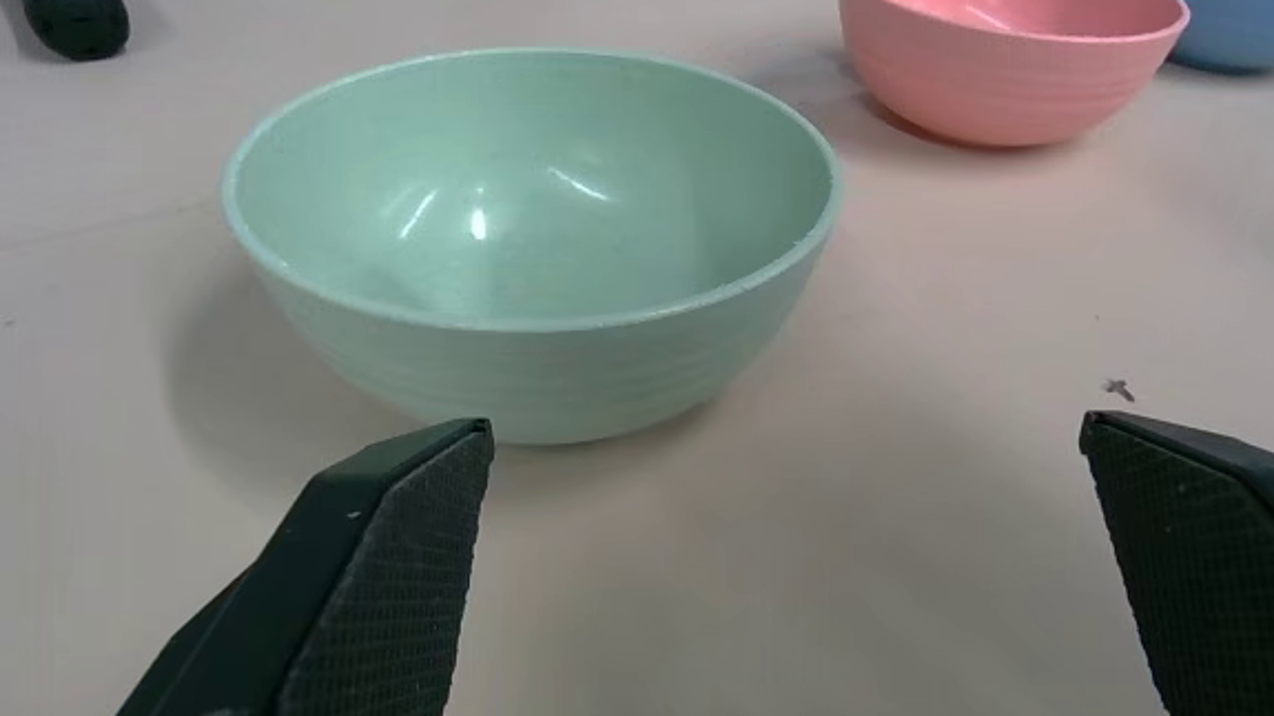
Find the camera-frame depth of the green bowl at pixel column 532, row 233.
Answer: 26.5 cm
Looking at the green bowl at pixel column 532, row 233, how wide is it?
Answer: 11.5 cm
